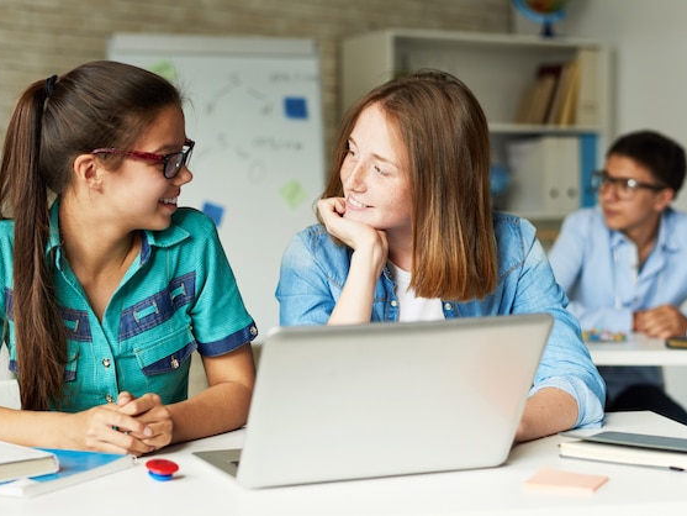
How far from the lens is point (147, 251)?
70.6 inches

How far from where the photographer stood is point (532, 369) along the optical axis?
134cm

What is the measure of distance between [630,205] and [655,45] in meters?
2.03

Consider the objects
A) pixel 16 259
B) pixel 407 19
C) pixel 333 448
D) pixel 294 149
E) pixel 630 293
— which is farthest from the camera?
pixel 407 19

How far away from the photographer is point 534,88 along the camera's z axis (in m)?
5.46

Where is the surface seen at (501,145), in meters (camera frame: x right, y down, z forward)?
(0.82, -0.59, 5.54)

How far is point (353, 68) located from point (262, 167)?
0.88 meters

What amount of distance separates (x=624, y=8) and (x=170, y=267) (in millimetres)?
4036

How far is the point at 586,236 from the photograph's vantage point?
11.3 feet

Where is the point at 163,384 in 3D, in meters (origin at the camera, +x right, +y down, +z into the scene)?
(-0.31, 0.22, 1.85)

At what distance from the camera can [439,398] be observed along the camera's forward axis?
1.28 m

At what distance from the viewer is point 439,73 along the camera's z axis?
1860 mm

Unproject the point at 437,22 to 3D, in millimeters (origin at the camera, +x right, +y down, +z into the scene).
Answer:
(483, -1211, 5470)

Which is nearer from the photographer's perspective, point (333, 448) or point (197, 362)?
point (333, 448)

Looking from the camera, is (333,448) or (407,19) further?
(407,19)

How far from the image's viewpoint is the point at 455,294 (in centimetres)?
175

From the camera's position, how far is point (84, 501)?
125 centimetres

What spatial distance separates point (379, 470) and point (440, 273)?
0.49 m

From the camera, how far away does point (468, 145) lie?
1.77 meters

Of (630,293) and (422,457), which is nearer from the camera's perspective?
(422,457)

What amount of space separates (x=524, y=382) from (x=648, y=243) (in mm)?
2263

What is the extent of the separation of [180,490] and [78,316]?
54cm

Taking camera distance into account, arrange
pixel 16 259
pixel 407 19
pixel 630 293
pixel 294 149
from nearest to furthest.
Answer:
pixel 16 259 < pixel 630 293 < pixel 294 149 < pixel 407 19
